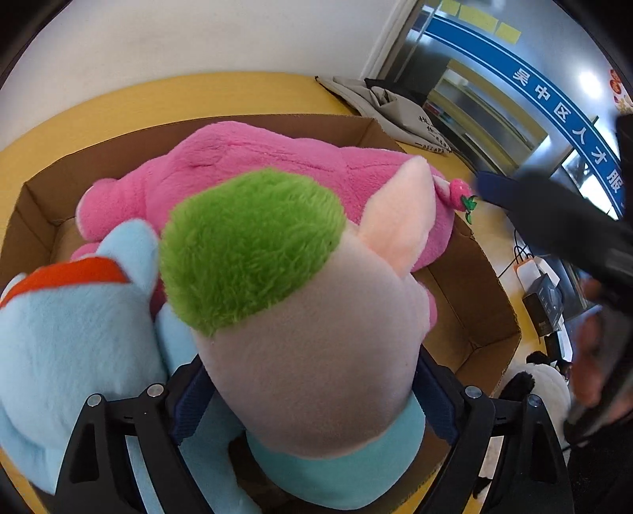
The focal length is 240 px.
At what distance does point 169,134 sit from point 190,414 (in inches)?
9.95

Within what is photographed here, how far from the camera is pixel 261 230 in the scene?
0.07 meters

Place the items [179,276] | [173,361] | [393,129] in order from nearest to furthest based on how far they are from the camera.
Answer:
[179,276] < [173,361] < [393,129]

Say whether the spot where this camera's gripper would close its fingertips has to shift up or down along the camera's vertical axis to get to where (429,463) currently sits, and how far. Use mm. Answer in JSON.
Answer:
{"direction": "down", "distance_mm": 91}

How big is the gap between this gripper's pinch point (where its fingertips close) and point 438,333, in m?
0.18

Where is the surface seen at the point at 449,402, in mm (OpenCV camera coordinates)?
(47, 45, 66)

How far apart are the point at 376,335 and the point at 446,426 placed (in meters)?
0.04

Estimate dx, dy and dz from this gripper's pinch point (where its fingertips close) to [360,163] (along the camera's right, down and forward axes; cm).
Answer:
(3.6, -11.9, 4.2)

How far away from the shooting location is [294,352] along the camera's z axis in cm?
7.3

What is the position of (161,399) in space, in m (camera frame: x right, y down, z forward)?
(-0.052, 0.044, 0.064)

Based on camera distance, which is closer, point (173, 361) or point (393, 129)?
point (173, 361)

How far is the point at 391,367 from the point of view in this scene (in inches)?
3.14

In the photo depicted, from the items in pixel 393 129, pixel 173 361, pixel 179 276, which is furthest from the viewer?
pixel 393 129

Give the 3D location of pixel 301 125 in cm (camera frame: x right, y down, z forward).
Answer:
(-1.4, -17.1, 24.8)

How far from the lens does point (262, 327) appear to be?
0.07 m

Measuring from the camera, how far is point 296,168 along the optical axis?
0.14 meters

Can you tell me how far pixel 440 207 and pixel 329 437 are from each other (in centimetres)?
18.7

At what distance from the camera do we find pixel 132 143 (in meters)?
0.18

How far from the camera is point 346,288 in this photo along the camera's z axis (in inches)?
2.92

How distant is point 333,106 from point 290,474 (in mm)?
690

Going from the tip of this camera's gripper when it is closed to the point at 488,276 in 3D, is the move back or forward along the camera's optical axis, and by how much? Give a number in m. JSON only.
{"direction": "forward", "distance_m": 0.088}

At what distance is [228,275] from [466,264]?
0.865 ft

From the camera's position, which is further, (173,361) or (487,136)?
(487,136)

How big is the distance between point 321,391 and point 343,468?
4.4cm

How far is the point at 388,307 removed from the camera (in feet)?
0.26

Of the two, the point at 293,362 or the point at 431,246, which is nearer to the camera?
the point at 293,362

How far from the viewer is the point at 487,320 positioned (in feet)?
0.75
